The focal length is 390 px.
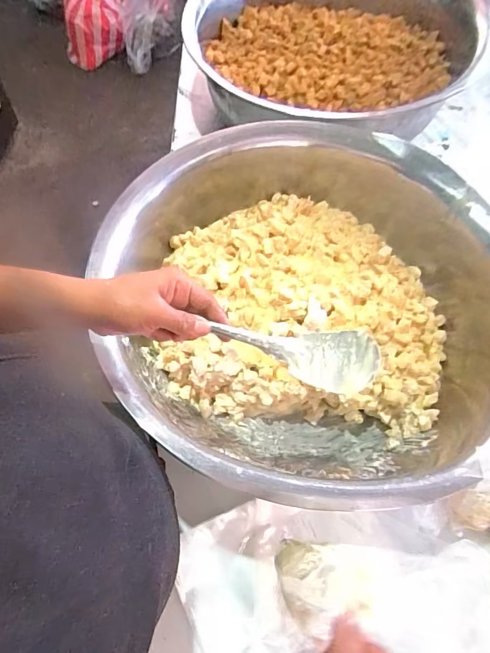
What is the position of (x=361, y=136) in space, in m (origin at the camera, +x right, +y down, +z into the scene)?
(0.170, -0.273, 0.650)

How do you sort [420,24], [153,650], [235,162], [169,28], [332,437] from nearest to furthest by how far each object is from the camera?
[153,650]
[332,437]
[235,162]
[420,24]
[169,28]

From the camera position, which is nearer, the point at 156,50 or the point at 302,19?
the point at 302,19

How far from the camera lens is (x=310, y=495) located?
0.370 meters

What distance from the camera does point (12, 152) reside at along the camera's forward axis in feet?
6.468

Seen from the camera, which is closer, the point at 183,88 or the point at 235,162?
the point at 235,162

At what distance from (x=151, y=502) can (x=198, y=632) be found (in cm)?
27.4

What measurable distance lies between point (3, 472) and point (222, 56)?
0.932m

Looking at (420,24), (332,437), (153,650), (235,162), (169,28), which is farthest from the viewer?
(169,28)

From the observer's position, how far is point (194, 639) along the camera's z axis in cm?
41.7

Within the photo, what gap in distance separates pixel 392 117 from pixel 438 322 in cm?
32.7

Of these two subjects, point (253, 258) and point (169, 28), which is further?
point (169, 28)

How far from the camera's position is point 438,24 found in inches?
36.62

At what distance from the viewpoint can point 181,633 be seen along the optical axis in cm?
41.8

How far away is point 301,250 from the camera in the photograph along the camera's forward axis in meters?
0.617

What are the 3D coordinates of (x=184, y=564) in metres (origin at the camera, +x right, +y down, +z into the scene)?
(-0.077, 0.307, 0.441)

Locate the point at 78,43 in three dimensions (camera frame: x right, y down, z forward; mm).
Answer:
(-894, -1446, 2224)

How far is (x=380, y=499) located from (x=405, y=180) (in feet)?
1.622

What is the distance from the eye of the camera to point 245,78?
84.7 centimetres

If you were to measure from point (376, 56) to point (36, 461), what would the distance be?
0.958 m

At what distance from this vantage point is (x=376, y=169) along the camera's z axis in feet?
2.160

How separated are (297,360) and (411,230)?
0.494 meters

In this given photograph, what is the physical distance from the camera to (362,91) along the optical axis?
0.802 metres
